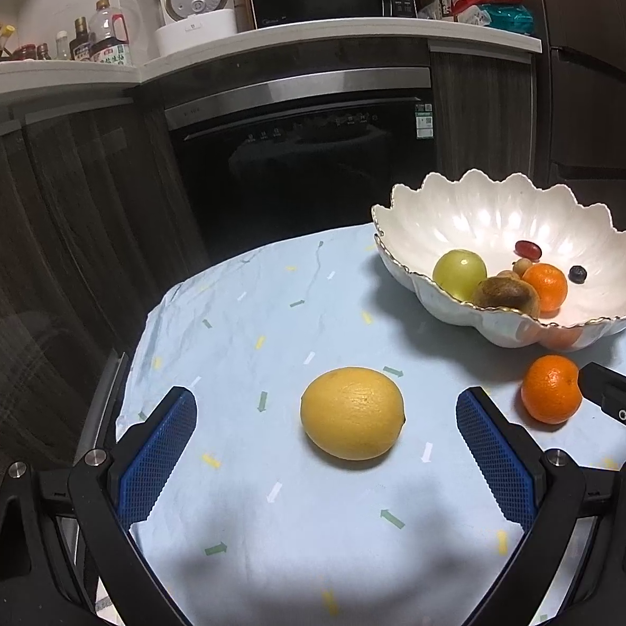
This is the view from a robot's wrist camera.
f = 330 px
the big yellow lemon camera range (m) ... 0.155
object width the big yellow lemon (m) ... 0.057
